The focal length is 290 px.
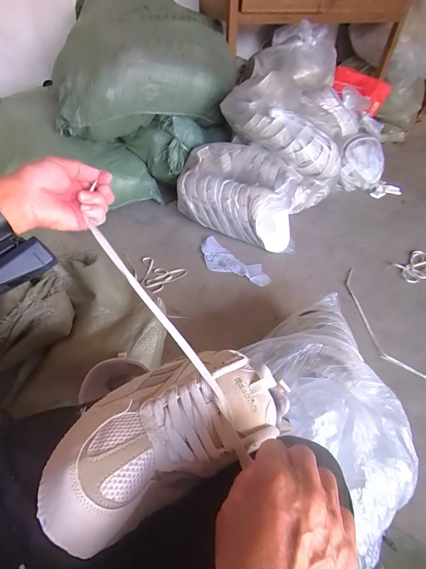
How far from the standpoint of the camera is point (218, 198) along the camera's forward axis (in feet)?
3.348

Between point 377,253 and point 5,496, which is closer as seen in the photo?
point 5,496

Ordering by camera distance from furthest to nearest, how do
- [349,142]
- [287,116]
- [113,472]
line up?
[349,142] → [287,116] → [113,472]

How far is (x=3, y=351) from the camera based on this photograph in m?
0.515

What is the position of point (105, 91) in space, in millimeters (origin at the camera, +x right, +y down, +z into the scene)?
(-393, -701, 1049)

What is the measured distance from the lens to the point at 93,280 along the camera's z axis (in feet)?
2.067

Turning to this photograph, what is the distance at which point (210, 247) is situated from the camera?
3.544 feet

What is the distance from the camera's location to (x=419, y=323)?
2.695ft

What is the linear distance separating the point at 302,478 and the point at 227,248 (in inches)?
37.88

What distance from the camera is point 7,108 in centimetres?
137.2

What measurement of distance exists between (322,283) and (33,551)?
0.923 metres

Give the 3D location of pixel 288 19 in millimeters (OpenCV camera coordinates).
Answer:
(313, -1101, 1197)

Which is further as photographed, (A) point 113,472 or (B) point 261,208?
(B) point 261,208

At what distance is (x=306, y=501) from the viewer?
0.553 feet

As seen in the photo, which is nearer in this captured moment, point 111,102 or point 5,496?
point 5,496

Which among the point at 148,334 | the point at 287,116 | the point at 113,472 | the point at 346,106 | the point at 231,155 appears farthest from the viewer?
the point at 346,106

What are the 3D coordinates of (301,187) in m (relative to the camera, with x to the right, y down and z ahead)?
(0.355, -0.388, 1.149)

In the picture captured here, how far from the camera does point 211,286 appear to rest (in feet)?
3.080

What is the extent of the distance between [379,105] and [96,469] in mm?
1927

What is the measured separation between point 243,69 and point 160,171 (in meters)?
0.747

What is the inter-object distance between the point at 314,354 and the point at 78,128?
1.138 m

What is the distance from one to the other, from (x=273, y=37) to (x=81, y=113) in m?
1.026

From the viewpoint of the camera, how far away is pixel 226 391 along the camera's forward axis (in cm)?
26.9
